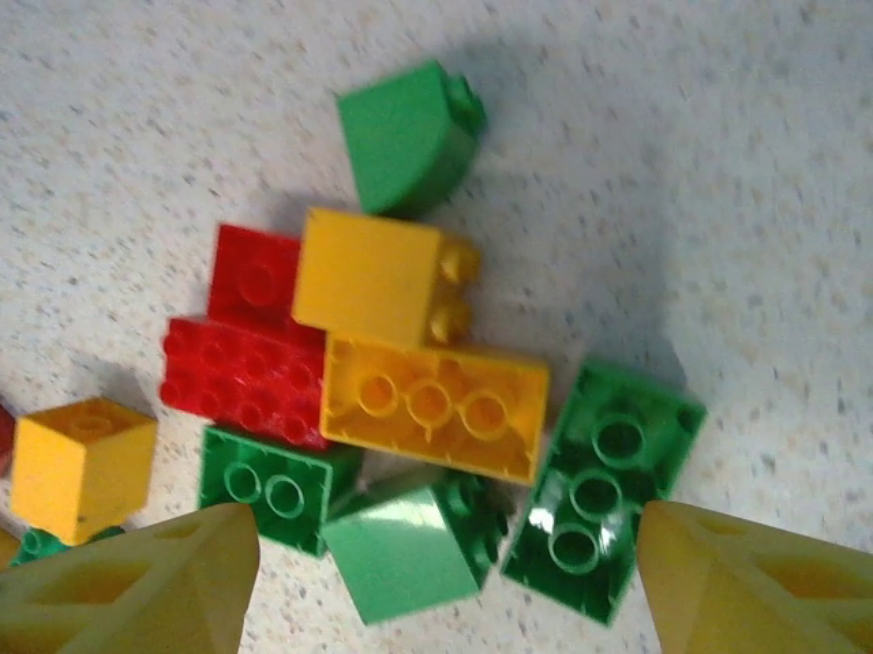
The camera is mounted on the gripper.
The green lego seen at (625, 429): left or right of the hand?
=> Right, judging by the image.
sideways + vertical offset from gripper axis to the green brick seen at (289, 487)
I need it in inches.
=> To center the green brick seen at (289, 487) on the tool axis, the gripper moves 2.0 in left and 2.0 in down.
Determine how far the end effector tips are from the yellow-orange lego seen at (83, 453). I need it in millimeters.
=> I'd put it at 148 mm.
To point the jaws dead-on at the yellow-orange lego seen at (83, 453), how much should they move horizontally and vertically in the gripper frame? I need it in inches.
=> The gripper should go 4.8 in left and 1.7 in down.
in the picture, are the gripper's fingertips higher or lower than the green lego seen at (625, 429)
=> In the picture, the gripper's fingertips appear lower than the green lego seen at (625, 429).
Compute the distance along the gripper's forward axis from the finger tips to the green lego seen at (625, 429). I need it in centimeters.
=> 4.5 cm from the fingertips.
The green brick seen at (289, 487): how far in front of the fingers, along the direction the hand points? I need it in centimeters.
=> Approx. 6.6 cm.
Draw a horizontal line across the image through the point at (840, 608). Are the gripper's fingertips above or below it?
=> In the image, the gripper's fingertips are above the point at (840, 608).
